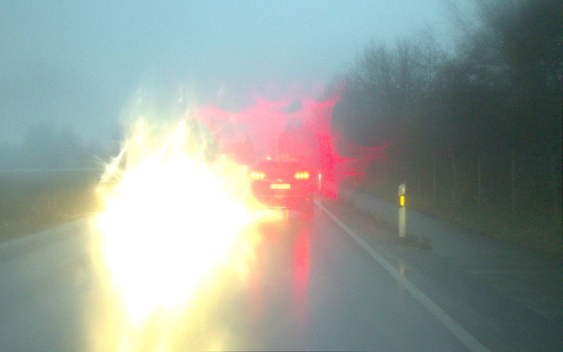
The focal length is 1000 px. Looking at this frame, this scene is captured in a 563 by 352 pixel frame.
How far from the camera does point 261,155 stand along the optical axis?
24593 mm

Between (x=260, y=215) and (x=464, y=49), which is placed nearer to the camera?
(x=260, y=215)

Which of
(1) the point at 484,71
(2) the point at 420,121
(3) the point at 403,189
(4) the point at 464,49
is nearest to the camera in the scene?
(3) the point at 403,189

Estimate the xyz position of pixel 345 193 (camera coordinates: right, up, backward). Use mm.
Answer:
(1613, -506, -24511)

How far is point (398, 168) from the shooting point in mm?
20169

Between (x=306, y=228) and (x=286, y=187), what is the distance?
1.13 metres

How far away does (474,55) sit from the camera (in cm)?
3343

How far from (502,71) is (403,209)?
1296 centimetres

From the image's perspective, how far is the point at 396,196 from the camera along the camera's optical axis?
20217mm

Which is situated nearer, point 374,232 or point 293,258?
point 374,232

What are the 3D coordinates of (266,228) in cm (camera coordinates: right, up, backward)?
(-31, -136, -2454)

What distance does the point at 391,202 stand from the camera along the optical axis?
20.2 metres

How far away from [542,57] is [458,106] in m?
12.0

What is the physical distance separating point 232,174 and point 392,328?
15.6 metres

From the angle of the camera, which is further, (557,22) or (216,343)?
(557,22)

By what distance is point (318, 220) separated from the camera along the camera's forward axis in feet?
80.8

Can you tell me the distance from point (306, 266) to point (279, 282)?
0.75 m

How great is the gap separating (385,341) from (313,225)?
15.9 m

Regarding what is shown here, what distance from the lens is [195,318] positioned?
949 centimetres

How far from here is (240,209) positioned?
24463 millimetres

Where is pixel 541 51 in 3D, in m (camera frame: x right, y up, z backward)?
(6.73, 3.09, -25.87)

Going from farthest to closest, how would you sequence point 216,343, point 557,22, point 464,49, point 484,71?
point 464,49 → point 484,71 → point 557,22 → point 216,343

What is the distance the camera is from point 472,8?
4173cm
